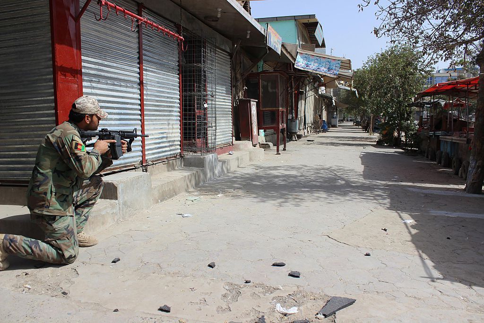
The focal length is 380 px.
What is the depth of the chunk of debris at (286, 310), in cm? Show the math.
Edges: (275, 307), (298, 312)
Actual size ≈ 17.3 cm
Size in pixels = √((298 - 275)² + (312 - 307)²) = 24 px
Depth = focal length × actual size / size in pixels = 380 × 17.3 / 24 = 273.9 cm
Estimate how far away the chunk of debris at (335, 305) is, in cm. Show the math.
Edges: (316, 315), (349, 298)
Actual size ≈ 28.1 cm
Size in pixels = √((349 - 316)² + (315 - 298)²) = 37 px
Depth = focal length × actual size / size in pixels = 380 × 28.1 / 37 = 288.6 cm
